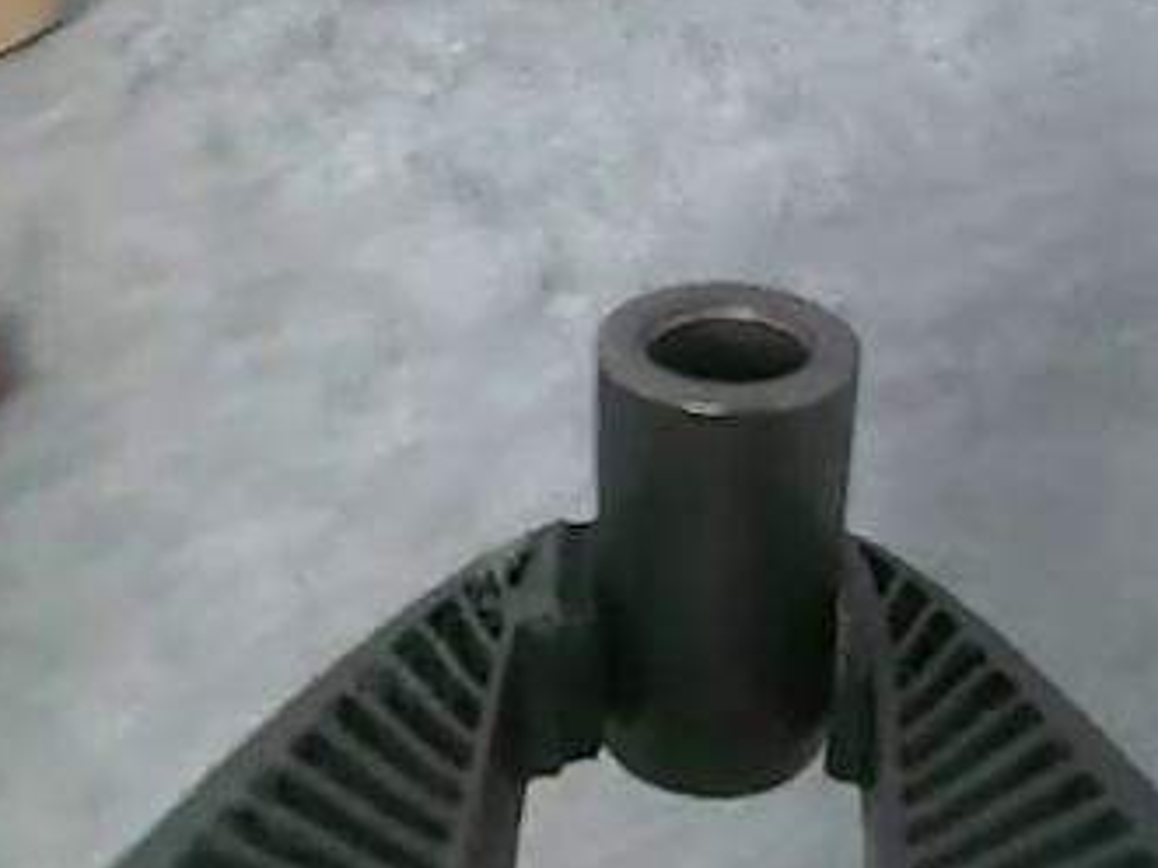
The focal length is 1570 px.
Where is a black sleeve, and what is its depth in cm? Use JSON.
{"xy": [725, 477], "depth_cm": 11.5}
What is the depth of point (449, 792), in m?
0.101
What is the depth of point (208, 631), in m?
0.265
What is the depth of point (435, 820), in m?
0.097
